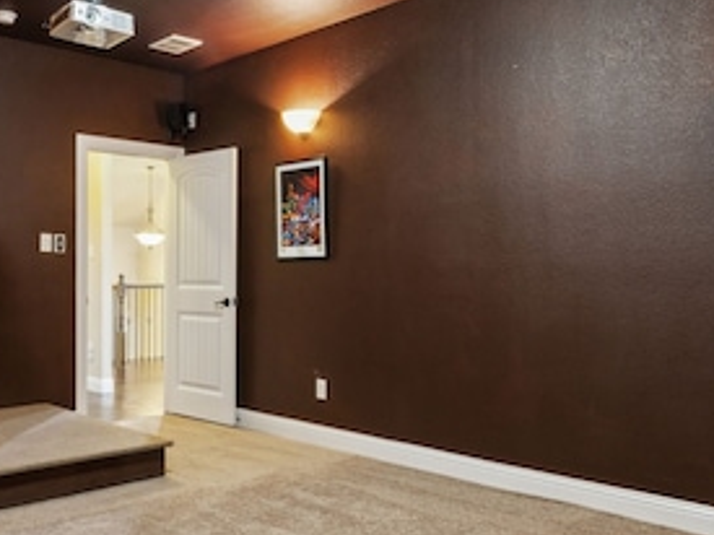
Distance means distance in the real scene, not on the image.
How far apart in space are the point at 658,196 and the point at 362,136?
6.22 feet

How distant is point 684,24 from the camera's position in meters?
3.62

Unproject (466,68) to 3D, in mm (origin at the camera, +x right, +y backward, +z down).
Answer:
(590, -4377, -1136)

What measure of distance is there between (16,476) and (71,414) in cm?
130

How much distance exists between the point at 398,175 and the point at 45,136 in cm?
259

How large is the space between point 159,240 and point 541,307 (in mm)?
7111

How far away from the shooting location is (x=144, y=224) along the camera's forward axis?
10.0 m

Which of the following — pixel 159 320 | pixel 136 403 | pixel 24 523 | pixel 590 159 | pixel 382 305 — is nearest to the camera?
pixel 24 523

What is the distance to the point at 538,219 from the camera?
13.4 ft

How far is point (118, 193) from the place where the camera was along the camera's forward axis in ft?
30.2

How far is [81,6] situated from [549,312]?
2.76 m

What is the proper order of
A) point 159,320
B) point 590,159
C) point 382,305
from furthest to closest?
point 159,320 → point 382,305 → point 590,159

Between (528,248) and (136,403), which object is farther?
(136,403)

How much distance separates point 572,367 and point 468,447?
0.80 metres

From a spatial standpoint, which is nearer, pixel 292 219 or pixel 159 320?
pixel 292 219

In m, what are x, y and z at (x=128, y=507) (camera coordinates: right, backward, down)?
(-1.15, -3.58, 1.19)

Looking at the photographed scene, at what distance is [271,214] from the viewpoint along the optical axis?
18.0 feet

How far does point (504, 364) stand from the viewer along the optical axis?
4.21 meters

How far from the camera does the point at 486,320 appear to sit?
14.1 feet

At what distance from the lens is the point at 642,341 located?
12.3 feet

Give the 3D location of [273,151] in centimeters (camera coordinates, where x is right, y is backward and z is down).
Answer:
(-64, -544, -85)

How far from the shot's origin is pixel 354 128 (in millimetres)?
4951

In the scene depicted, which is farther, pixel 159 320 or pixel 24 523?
pixel 159 320
